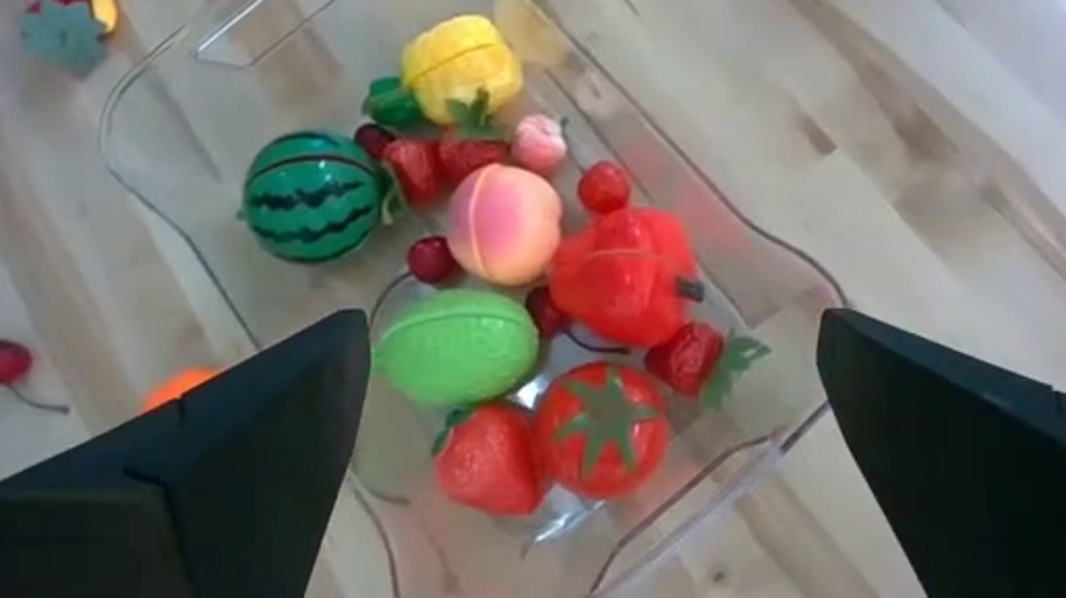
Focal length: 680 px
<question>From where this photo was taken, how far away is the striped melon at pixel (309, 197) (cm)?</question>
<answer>29.4 centimetres</answer>
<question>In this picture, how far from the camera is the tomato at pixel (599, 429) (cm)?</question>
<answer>26.2 centimetres</answer>
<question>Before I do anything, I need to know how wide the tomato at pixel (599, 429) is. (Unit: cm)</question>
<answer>5.2 centimetres</answer>
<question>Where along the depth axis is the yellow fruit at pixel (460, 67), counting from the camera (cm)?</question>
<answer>30.9 centimetres</answer>
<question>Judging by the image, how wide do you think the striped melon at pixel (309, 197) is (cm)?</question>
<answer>6.0 centimetres</answer>
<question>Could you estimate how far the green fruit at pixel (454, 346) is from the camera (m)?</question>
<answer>0.279 metres</answer>
